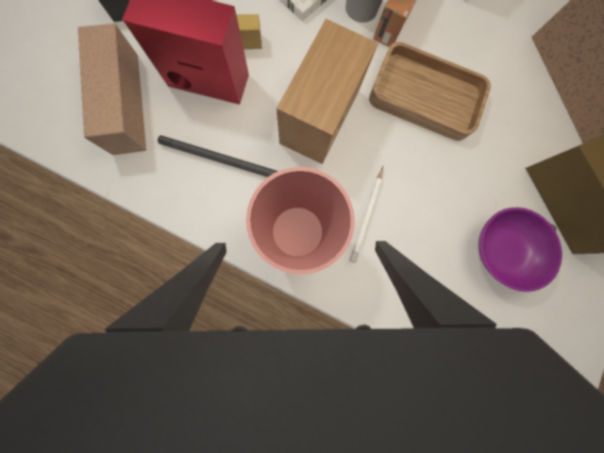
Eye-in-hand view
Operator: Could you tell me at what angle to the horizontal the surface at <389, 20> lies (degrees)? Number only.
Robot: 90
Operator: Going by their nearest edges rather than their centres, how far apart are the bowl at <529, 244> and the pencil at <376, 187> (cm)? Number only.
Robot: 10
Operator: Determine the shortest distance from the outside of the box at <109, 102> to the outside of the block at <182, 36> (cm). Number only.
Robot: 3
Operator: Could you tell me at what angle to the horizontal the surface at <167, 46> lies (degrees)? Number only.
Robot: 90
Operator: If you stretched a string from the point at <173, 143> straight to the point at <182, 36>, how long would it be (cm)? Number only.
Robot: 9
